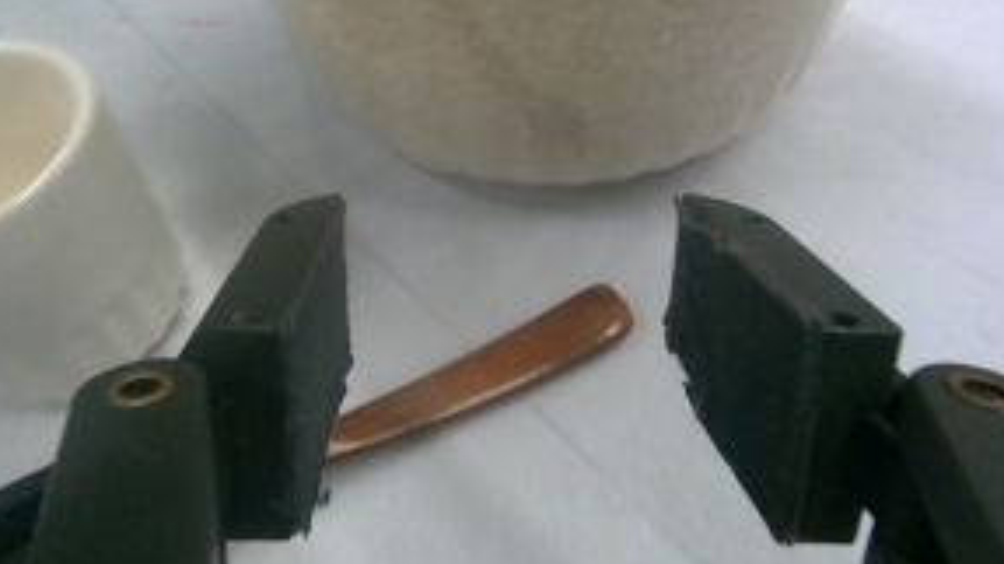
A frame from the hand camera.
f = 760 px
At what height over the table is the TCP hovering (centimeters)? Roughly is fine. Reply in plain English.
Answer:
I'd estimate 8 cm.
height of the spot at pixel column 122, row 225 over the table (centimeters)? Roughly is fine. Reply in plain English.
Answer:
Its height is 4 cm.
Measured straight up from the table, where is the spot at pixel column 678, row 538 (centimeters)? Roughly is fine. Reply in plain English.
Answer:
Its height is 0 cm.
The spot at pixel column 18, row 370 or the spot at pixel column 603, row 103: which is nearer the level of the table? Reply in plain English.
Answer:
The spot at pixel column 18, row 370 is lower.
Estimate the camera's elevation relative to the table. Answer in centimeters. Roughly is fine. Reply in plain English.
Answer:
The camera is at 17 cm.
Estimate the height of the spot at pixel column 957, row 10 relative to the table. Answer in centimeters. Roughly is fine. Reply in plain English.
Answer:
It's 0 cm up.
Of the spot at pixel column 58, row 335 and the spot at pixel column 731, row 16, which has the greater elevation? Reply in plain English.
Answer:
It's the spot at pixel column 731, row 16.
